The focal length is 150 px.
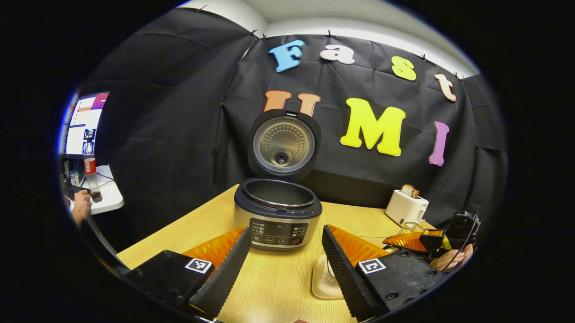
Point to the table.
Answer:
(272, 287)

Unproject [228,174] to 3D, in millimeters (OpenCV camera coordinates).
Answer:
(-342, 84, 820)

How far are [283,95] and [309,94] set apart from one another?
0.146 meters

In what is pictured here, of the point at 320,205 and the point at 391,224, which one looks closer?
the point at 320,205

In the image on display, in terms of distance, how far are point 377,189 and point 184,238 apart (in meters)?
0.815

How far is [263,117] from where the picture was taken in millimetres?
393

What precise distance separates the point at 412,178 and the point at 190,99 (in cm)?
128.7

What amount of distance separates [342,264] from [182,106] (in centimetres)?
90.9

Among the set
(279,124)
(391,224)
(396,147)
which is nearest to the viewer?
(279,124)

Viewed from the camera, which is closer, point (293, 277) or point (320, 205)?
point (293, 277)

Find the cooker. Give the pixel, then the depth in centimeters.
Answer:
(277, 216), 24.7 centimeters

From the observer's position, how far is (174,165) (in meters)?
0.632

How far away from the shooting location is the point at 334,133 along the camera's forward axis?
2.280 feet

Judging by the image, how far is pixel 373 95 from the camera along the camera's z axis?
0.610 m

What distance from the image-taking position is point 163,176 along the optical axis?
1.912 ft

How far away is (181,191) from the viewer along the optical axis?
2.198 ft

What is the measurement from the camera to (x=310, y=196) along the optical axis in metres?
0.351

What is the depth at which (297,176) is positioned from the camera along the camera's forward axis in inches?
18.02

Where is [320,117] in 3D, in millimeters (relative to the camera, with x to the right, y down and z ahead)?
(164, -253, 712)
